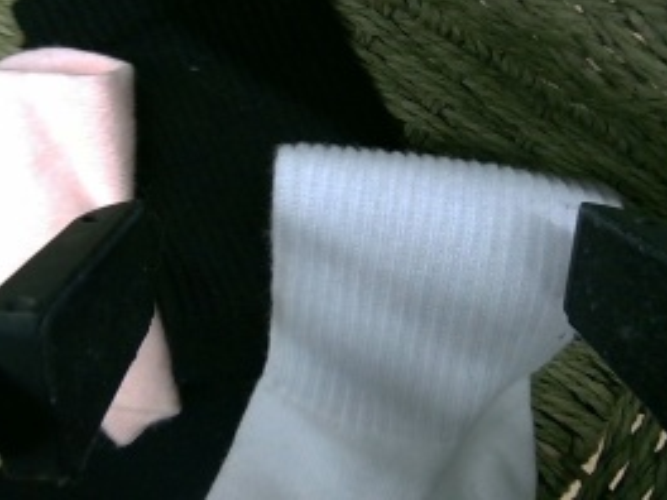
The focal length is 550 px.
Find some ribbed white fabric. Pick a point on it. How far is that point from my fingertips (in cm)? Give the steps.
Where the fingertips would meet: at (353, 228), depth ≈ 11.2 cm
Ribbed white fabric: at (423, 241), depth ≈ 11.0 cm
Forward = object depth − fingertip depth = 11.0 − 11.2 = -0.2 cm
Right of the fingertips ≈ 1.4 cm
Down from the fingertips ≈ 0.2 cm
Total distance = √(forward² + right² + down²) = √((-0.2)² + 1.4² + 0.2²) = 1.4 cm
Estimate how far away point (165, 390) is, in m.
0.133
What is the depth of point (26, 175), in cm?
12.5
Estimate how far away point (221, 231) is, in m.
0.138
